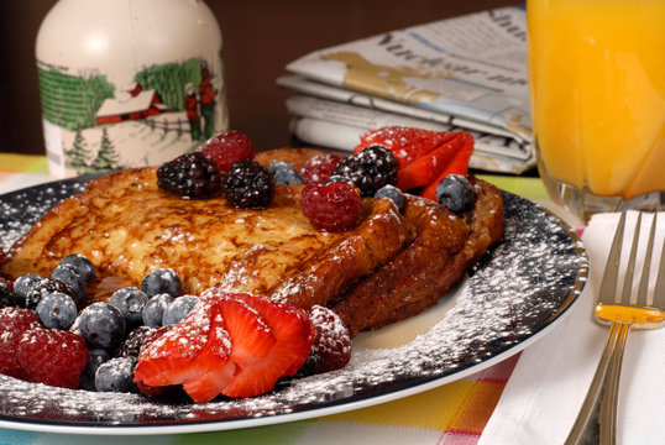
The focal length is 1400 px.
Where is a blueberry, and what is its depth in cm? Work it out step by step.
Location: (101, 325)
Opposite edges: (87, 308), (118, 345)
Span in pixels = sqrt((118 - 87)^2 + (345 - 308)^2) = 48 px
True span: about 1.6 cm
Depth = focal length * true span / span in pixels = 1400 * 1.6 / 48 = 46.7 cm
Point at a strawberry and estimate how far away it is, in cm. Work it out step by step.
Location: (228, 347)
Opposite edges: (136, 367), (313, 329)
Span in pixels = sqrt((313 - 136)^2 + (367 - 329)^2) = 181 px
True span: about 5.4 cm
Depth = focal length * true span / span in pixels = 1400 * 5.4 / 181 = 41.8 cm
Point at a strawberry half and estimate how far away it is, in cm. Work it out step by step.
Location: (279, 354)
Opposite edges: (251, 396), (291, 305)
Span in pixels = sqrt((291 - 251)^2 + (396 - 305)^2) = 99 px
True span: about 3.0 cm
Depth = focal length * true span / span in pixels = 1400 * 3.0 / 99 = 42.4 cm
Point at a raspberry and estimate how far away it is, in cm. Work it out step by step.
Location: (52, 356)
Opposite edges: (19, 345), (84, 367)
Span in pixels = sqrt((84 - 19)^2 + (367 - 345)^2) = 69 px
True span: about 2.2 cm
Depth = focal length * true span / span in pixels = 1400 * 2.2 / 69 = 44.6 cm
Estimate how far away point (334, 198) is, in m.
0.51
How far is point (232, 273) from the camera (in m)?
0.50
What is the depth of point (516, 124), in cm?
74.3
